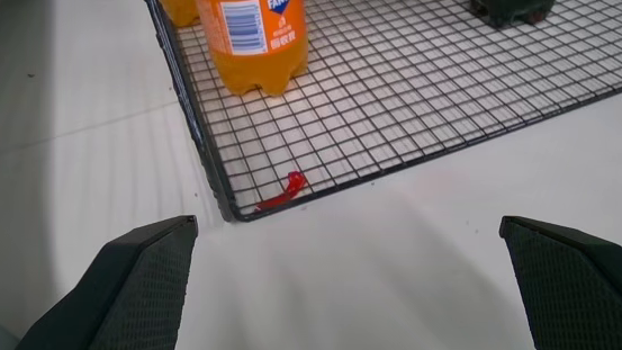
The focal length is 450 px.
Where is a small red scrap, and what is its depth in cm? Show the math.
Position in the image: (296, 182)
Opposite edges: (266, 210), (303, 174)
Apparent size = √((303 - 266)² + (210 - 174)²) = 52 px
Actual size ≈ 2.8 cm
Distance = focal length × actual size / apparent size = 450 × 2.8 / 52 = 24.2 cm
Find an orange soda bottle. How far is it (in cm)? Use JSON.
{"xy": [250, 6], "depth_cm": 24.3}
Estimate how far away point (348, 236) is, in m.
0.206
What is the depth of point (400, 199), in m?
0.219
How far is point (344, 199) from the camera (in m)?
0.222
